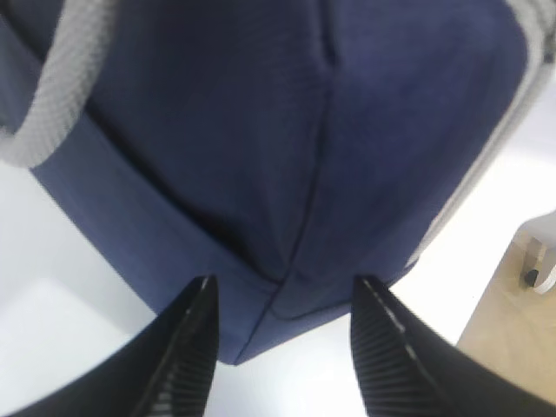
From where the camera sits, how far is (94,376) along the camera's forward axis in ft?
0.235

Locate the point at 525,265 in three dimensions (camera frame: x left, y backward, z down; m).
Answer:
(-0.733, -1.279, 0.211)

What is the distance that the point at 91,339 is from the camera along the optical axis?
24.2 centimetres

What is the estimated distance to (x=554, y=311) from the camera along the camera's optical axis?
4.113ft

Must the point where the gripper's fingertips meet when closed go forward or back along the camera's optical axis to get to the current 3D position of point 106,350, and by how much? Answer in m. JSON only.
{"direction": "forward", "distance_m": 0.121}

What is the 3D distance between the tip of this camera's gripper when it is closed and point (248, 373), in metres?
0.158

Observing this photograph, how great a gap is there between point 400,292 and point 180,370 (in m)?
0.251

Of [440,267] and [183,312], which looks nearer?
[183,312]

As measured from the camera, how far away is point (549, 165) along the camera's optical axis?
1.289ft

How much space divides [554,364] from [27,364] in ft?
4.475

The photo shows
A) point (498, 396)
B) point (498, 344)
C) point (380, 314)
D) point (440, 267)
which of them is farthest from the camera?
point (498, 344)

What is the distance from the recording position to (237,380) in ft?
0.836

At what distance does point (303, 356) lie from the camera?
27.0 centimetres

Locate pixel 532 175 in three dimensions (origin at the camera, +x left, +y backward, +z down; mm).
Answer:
(-226, -382, -16)

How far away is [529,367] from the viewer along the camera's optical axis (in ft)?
3.824

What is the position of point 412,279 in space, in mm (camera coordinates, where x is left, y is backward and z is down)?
(-97, -312, 62)

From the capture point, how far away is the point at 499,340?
1165 millimetres

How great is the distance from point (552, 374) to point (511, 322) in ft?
0.558

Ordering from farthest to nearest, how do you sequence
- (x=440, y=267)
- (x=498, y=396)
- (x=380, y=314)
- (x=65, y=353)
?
1. (x=440, y=267)
2. (x=65, y=353)
3. (x=380, y=314)
4. (x=498, y=396)

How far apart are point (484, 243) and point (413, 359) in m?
0.299

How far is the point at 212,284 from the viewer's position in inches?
4.37

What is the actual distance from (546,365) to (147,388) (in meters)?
1.416

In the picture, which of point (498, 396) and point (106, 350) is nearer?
point (498, 396)

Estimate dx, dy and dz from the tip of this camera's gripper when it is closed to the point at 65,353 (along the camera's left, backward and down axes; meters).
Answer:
(0.118, -0.115, 0.055)

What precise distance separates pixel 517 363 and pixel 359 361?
1.289 meters

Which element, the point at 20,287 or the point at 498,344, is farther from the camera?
the point at 498,344

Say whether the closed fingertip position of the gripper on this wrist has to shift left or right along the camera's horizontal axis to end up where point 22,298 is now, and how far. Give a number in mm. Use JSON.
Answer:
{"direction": "left", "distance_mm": 145}
